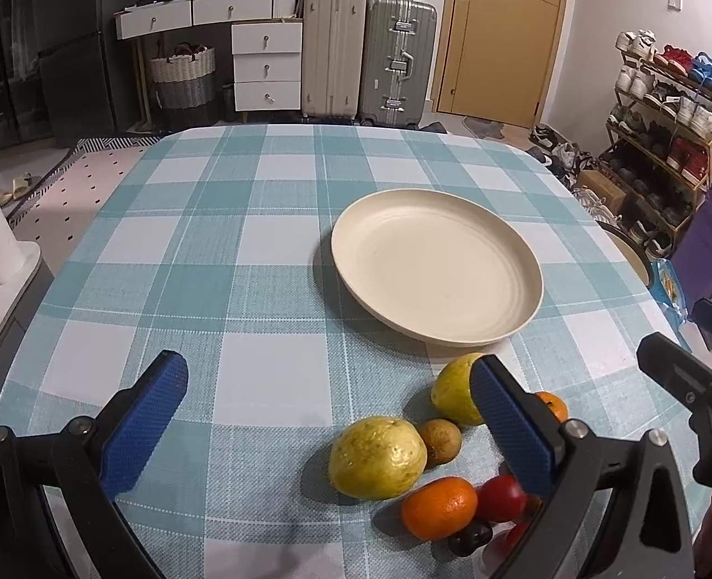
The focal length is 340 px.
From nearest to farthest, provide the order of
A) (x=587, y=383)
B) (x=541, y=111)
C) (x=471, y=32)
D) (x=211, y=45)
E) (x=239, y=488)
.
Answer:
(x=239, y=488) < (x=587, y=383) < (x=211, y=45) < (x=471, y=32) < (x=541, y=111)

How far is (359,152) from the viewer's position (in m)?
0.527

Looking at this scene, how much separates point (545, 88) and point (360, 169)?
3136 millimetres

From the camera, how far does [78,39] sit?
3.701 ft

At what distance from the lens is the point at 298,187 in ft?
1.422

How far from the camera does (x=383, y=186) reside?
455 millimetres

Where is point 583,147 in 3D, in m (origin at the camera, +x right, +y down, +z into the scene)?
(1.940, -1.108, 2.175)

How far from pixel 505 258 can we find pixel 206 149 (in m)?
0.484

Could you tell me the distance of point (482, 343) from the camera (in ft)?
0.843

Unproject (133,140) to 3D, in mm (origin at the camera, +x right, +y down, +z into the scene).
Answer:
(-1459, -955, 1713)

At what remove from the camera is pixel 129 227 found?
1.123 feet

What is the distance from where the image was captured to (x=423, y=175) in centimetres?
49.5

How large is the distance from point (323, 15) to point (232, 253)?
1.906m

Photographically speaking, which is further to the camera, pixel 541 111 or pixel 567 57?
pixel 541 111

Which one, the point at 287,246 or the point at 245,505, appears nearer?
the point at 245,505

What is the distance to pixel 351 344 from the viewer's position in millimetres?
279

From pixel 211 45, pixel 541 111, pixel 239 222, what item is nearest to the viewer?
pixel 239 222

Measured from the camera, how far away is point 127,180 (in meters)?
0.414

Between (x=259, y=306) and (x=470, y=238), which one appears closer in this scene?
(x=259, y=306)

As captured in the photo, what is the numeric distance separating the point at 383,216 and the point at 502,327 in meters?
0.186

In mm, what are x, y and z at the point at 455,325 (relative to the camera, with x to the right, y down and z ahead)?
(90, 34, 298)

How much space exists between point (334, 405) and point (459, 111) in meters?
3.039

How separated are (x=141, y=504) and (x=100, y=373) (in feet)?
0.387
